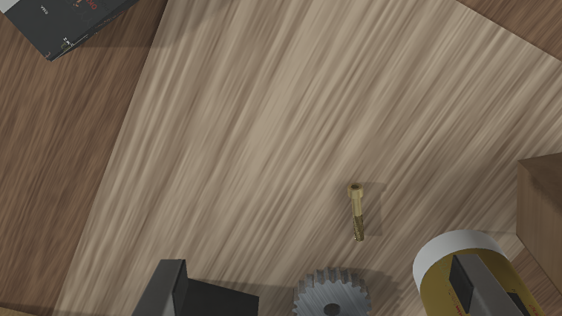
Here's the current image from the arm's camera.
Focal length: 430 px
<question>How far is the bolt at x=357, y=210 from where the picture was taken, in m? Answer in a sentence.</question>
<answer>The depth at the bolt at x=357, y=210 is 0.215 m.</answer>
<question>How far is the gear at x=331, y=291 from where the picture was taken, in m? Answer in a sentence.</question>
<answer>The depth at the gear at x=331, y=291 is 0.233 m.</answer>
<question>How far is point x=243, y=193 from where the picture was taken, in m? Answer in a sentence.</question>
<answer>The depth at point x=243, y=193 is 0.216 m.</answer>
